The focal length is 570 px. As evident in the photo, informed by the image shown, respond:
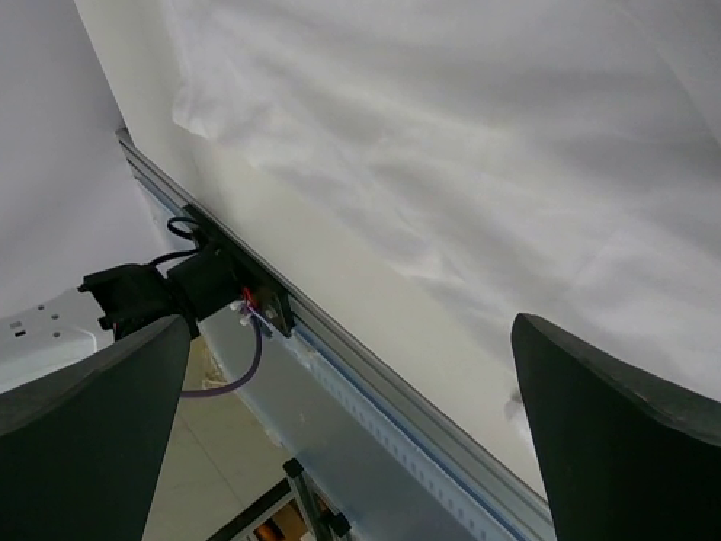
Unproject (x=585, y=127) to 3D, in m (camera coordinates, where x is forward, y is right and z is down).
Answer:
(0.179, 0.071, -0.045)

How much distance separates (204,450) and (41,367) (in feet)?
8.33

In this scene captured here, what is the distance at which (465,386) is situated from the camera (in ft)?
1.11

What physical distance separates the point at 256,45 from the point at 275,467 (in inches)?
105.16

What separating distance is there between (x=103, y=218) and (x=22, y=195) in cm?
11.5

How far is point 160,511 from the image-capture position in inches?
103.52

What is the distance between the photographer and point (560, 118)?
185mm

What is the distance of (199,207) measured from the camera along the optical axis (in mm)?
612

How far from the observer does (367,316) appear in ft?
1.31

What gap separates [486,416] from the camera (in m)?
0.34

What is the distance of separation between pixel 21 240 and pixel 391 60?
698 mm

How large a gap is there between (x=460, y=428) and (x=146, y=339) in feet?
0.96

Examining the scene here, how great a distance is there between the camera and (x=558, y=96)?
18.1 cm

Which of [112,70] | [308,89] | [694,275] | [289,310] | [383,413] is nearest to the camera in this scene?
[694,275]

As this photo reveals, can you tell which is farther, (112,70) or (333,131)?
(112,70)

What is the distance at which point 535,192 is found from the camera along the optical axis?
21.0cm

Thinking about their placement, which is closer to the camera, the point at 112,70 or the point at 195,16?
the point at 195,16

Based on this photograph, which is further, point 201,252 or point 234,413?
point 234,413

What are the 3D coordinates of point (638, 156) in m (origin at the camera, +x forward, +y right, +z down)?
(0.170, 0.084, -0.034)

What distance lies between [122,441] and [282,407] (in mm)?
711

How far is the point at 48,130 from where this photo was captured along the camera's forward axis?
0.71m

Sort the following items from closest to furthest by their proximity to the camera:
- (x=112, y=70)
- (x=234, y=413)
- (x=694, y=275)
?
(x=694, y=275), (x=112, y=70), (x=234, y=413)

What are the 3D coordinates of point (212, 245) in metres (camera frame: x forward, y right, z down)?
(0.581, -0.152, -0.026)
